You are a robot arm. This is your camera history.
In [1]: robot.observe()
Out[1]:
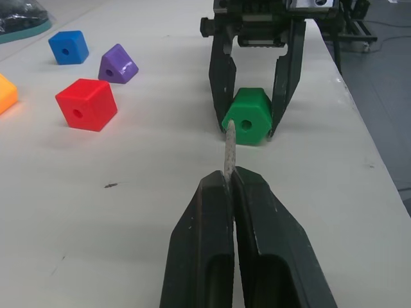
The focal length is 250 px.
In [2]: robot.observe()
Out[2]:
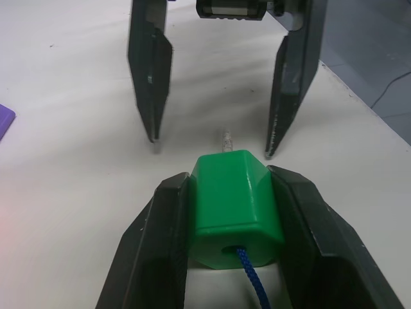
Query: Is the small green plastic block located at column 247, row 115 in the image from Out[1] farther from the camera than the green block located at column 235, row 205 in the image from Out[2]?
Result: yes
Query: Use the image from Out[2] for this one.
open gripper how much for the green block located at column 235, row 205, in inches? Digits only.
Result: 1.1
